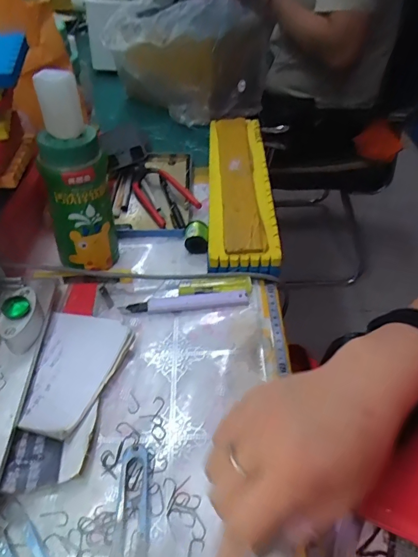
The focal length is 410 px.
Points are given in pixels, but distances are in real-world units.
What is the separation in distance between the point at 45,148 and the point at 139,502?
0.302 meters

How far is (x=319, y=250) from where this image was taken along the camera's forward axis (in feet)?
6.060

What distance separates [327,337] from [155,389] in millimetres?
1548

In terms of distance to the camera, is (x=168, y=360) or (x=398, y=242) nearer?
(x=168, y=360)

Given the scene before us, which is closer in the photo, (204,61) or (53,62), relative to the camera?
(53,62)

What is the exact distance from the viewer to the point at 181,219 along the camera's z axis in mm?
530

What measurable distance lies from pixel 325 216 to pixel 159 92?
1083mm

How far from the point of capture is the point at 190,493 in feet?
0.988

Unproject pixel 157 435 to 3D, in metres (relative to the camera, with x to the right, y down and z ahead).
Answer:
(-0.041, 0.127, 0.333)

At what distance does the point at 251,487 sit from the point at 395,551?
92mm

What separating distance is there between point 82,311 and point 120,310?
39 mm

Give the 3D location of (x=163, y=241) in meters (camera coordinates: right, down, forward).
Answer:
(-0.056, -0.046, 0.504)

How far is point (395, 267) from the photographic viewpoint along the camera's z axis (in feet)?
4.865

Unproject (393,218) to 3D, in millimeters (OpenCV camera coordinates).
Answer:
(580, -189, 1300)

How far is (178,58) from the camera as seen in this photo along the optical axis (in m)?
0.629

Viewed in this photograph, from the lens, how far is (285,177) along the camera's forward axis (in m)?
1.139

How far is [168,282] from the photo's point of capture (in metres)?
0.452

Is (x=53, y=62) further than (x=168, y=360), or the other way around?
(x=53, y=62)

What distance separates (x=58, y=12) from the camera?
113.7 centimetres

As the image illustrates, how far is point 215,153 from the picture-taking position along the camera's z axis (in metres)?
0.602

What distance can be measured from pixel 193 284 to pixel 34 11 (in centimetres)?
31.9

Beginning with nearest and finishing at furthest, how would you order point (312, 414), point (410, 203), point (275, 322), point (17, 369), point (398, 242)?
point (312, 414)
point (17, 369)
point (275, 322)
point (410, 203)
point (398, 242)

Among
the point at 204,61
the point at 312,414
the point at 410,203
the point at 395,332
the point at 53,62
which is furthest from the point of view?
the point at 410,203
